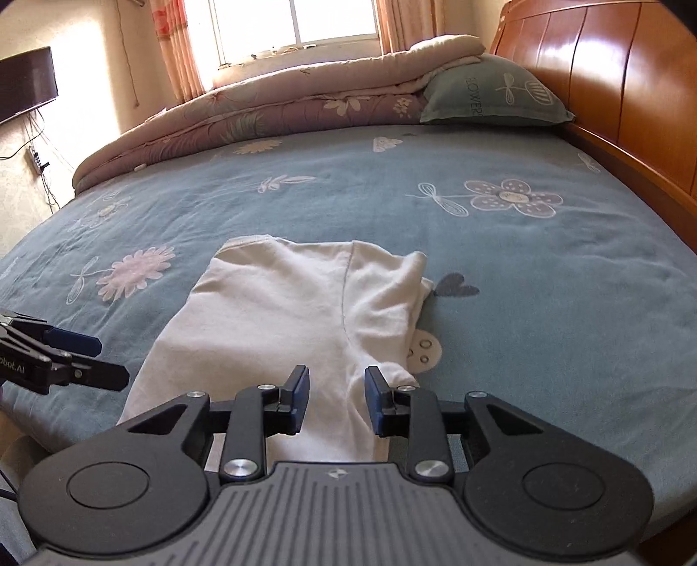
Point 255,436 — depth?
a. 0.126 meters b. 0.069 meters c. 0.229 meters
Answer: b
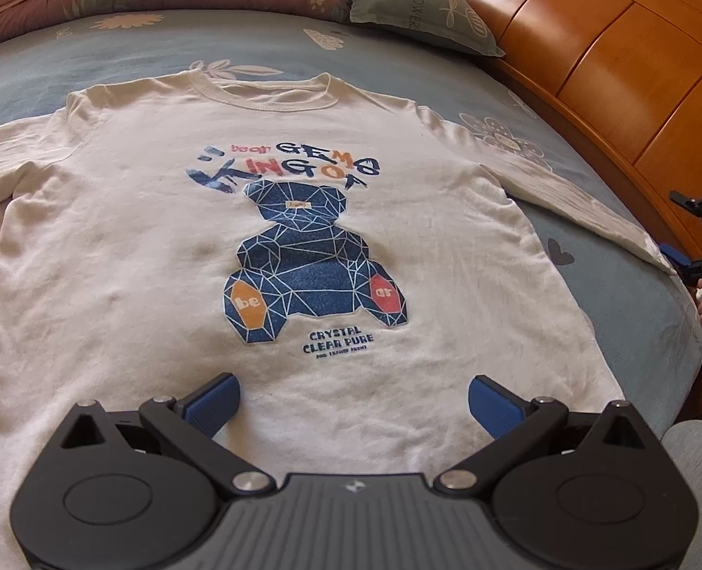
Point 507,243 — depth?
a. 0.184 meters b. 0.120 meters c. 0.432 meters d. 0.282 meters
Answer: d
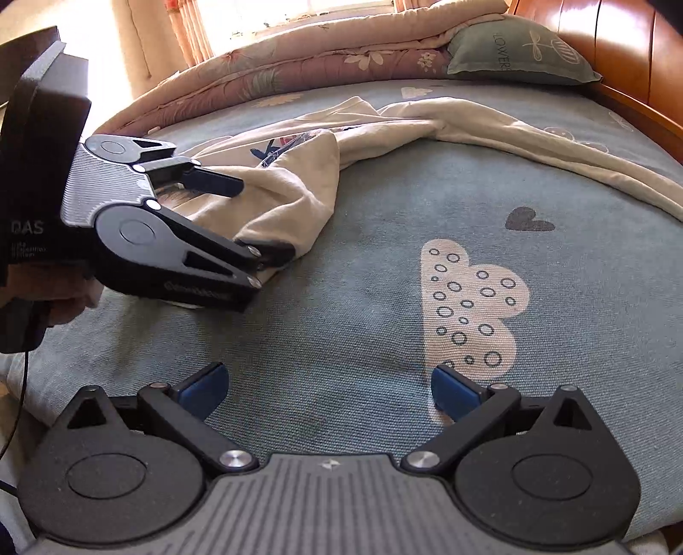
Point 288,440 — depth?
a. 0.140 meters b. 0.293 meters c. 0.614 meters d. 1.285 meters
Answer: a
